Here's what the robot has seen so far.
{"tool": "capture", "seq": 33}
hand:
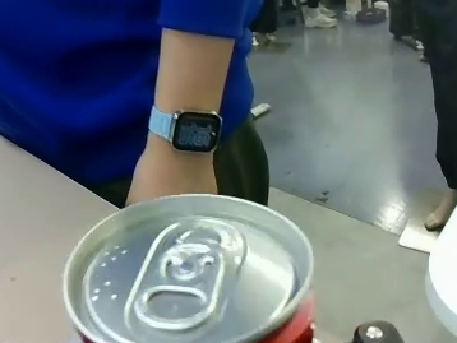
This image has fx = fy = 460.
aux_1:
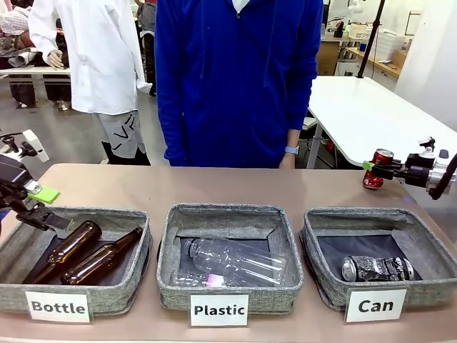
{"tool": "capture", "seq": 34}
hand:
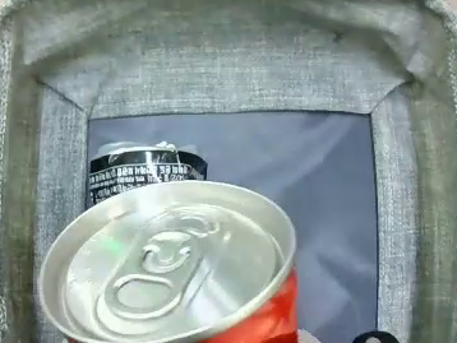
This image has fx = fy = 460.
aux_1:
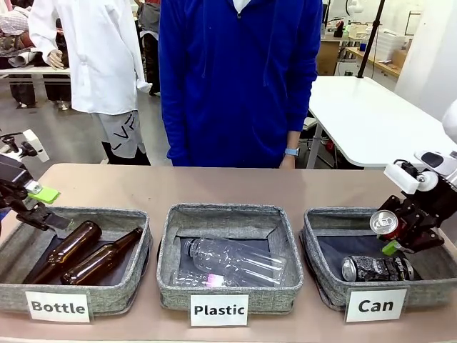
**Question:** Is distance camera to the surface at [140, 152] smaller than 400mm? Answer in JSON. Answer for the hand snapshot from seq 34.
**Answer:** {"value": true}

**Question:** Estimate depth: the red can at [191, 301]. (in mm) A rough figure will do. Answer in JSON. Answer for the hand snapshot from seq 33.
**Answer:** {"value_mm": 92}

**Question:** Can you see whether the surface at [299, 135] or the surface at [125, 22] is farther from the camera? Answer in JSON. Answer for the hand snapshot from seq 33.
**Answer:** {"value": "surface at [299, 135]"}

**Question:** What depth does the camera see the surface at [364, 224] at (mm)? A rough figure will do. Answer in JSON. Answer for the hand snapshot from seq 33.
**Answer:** {"value_mm": 1641}

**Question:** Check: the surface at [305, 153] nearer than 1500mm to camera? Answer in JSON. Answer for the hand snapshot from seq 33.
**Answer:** {"value": false}

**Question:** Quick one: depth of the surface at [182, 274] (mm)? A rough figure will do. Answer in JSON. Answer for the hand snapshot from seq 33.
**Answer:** {"value_mm": 98}

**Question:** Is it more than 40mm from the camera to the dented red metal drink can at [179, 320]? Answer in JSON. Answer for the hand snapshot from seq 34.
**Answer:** {"value": true}

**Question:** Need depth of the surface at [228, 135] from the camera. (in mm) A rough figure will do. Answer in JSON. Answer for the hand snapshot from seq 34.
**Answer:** {"value_mm": 252}

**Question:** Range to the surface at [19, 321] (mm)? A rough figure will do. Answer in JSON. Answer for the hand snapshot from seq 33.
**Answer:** {"value_mm": 252}

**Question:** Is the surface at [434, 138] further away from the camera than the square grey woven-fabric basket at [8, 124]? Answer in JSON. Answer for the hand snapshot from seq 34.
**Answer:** {"value": true}

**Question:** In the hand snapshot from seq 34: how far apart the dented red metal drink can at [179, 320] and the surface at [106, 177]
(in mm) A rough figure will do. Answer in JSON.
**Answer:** {"value_mm": 121}

